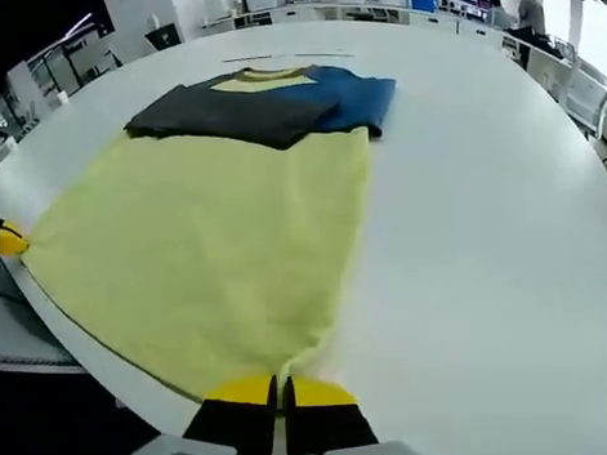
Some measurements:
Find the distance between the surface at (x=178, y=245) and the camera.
Somewhere near 0.167 m.

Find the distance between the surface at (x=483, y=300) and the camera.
Somewhere near 0.126 m.

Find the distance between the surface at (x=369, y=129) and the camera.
Somewhere near 0.239 m.

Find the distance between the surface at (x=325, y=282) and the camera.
Somewhere near 0.140 m.

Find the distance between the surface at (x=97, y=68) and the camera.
Somewhere near 3.943 m.

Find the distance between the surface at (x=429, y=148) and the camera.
Somewhere near 0.217 m.

